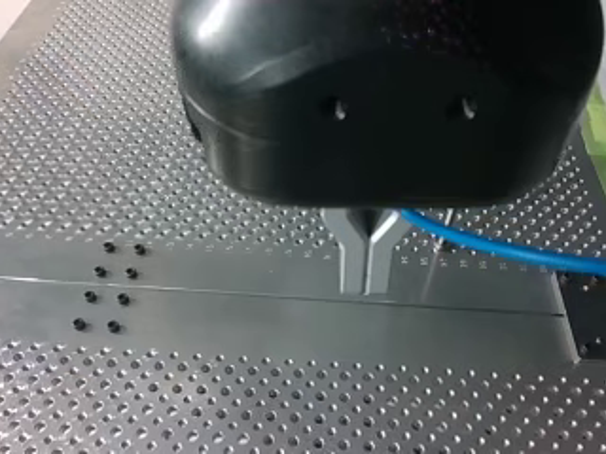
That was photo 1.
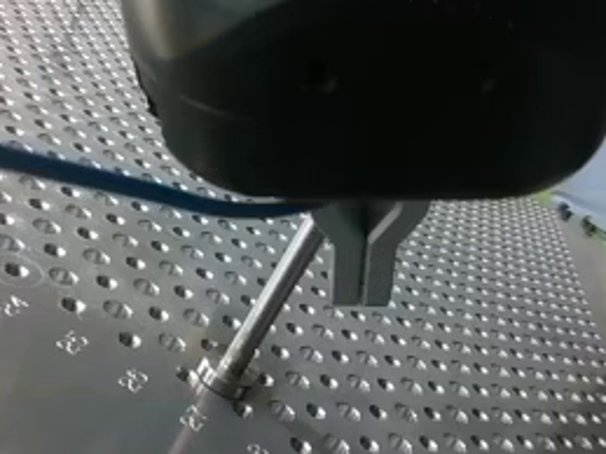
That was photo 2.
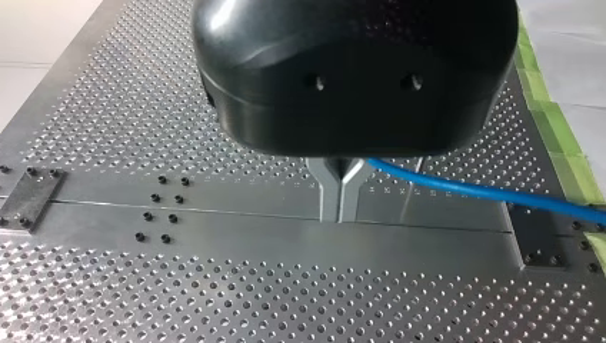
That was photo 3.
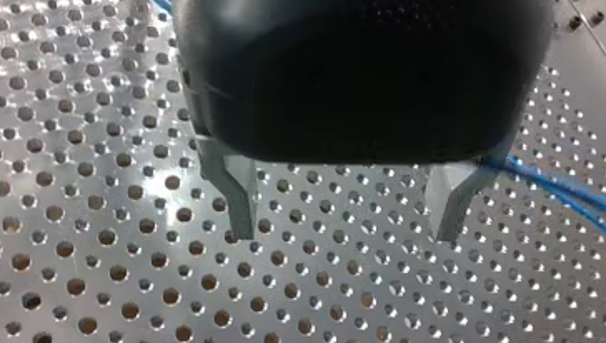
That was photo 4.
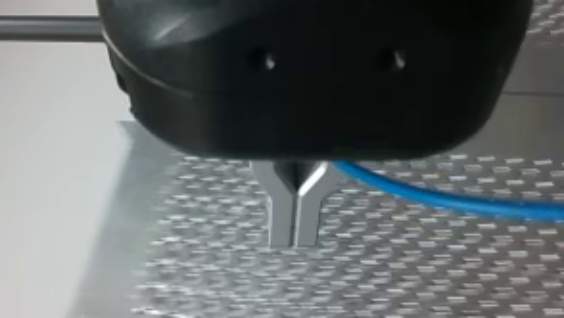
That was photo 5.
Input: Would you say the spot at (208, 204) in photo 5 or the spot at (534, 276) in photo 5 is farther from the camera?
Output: Probably the spot at (208, 204) in photo 5.
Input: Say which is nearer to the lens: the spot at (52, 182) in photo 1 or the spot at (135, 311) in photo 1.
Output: Looks like the spot at (135, 311) in photo 1.
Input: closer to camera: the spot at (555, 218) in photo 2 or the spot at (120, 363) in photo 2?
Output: The spot at (120, 363) in photo 2, by the look of it.
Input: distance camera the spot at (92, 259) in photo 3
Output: Looks like 0.494 m.
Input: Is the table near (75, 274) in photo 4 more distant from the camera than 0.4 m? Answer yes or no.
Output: no
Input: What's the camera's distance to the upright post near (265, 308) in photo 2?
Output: Roughly 0.206 m from the viewpoint.
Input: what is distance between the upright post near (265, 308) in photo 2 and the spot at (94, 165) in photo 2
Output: Close to 0.133 m.
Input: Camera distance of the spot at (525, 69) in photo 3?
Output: Around 0.761 m.
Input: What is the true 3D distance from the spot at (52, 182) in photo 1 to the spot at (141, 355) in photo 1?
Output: About 0.251 m.
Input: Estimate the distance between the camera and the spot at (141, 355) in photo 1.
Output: 0.503 m, roughly.
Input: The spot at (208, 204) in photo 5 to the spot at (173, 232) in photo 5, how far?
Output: It's about 0.037 m.
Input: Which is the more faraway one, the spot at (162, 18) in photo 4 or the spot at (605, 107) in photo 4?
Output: My answer is the spot at (605, 107) in photo 4.
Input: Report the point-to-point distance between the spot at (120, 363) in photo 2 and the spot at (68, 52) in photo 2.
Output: Around 0.266 m, point to point.
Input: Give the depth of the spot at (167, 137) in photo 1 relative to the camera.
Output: It's 0.701 m away.
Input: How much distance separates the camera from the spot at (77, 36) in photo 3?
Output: Around 0.797 m.
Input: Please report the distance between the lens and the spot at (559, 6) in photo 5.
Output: It's roughly 0.545 m from the lens.
